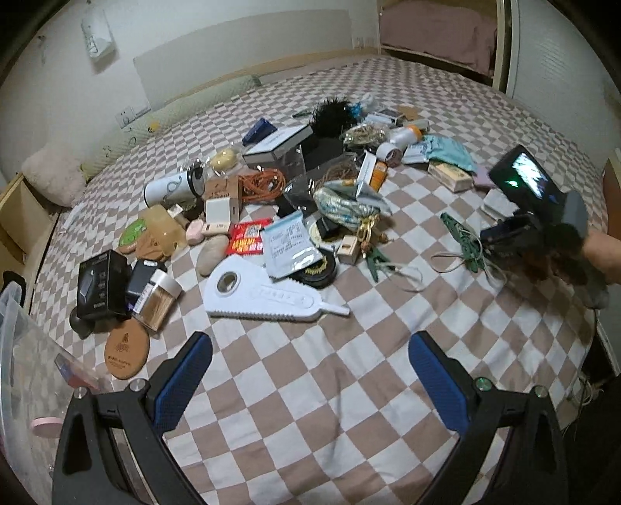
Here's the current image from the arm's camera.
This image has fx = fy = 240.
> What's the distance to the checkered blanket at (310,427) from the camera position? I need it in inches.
7.6 in
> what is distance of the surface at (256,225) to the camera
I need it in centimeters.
35.8 cm
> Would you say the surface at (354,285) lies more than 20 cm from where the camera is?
yes
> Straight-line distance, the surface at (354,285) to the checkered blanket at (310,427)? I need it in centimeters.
16.6 cm
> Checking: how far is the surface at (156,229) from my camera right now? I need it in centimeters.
35.7 cm
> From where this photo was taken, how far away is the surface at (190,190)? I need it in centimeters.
40.9 cm
